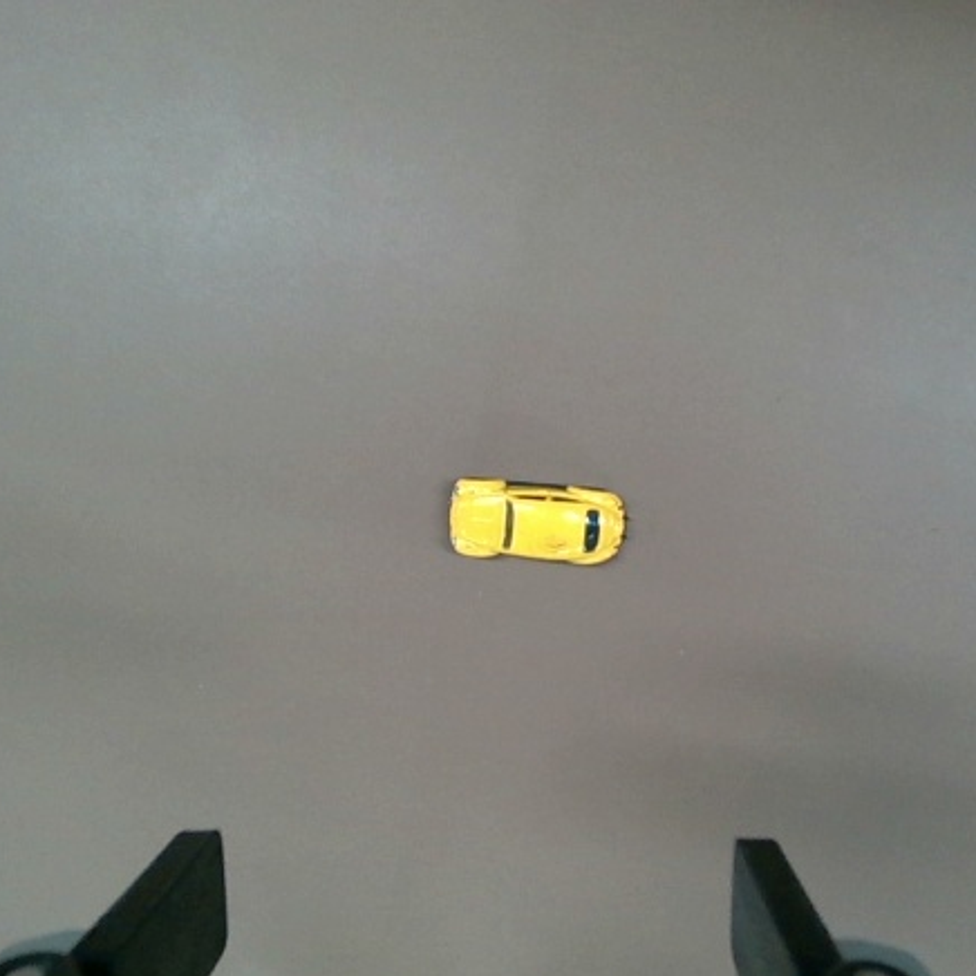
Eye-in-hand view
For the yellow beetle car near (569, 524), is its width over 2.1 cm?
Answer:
Yes.
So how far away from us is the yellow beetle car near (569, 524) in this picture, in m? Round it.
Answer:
Approximately 0.51 m.
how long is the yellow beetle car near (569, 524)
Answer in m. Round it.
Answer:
Approximately 0.11 m.
